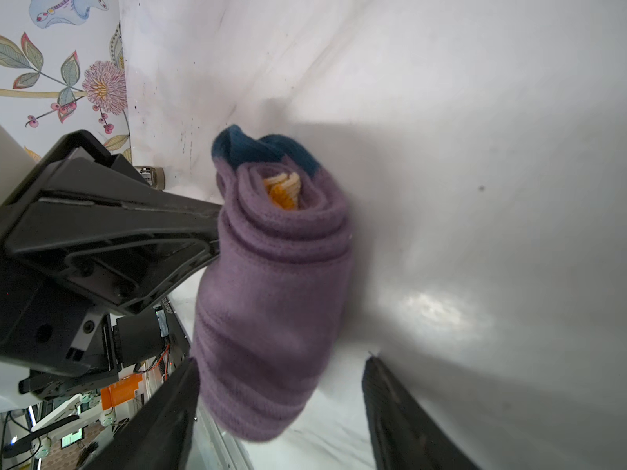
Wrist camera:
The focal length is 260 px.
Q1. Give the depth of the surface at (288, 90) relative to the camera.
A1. about 0.111 m

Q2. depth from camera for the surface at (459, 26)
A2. about 0.065 m

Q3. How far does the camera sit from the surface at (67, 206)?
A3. about 0.088 m

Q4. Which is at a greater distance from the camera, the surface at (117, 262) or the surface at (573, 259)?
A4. the surface at (117, 262)

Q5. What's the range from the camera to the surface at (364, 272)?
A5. about 0.100 m

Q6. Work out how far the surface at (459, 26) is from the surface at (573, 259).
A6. about 0.053 m

